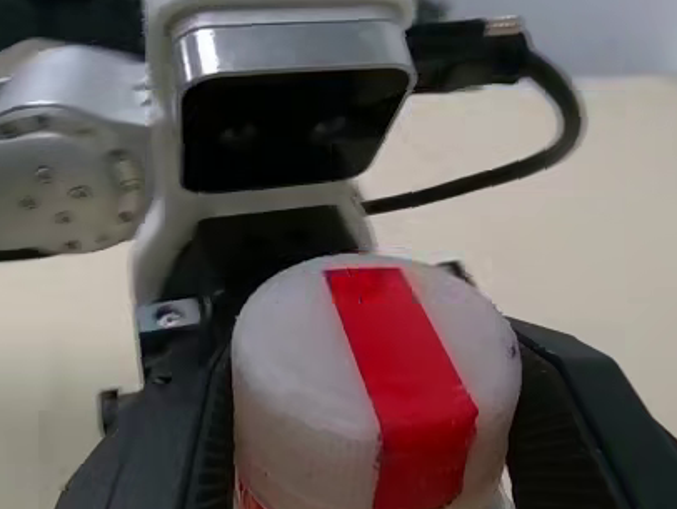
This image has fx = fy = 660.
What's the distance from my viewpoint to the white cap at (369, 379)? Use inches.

3.1

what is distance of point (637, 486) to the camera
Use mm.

64

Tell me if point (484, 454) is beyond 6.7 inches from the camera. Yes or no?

No

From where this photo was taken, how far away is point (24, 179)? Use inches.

7.5

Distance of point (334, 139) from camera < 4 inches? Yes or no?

No

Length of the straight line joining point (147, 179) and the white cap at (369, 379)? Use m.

0.139

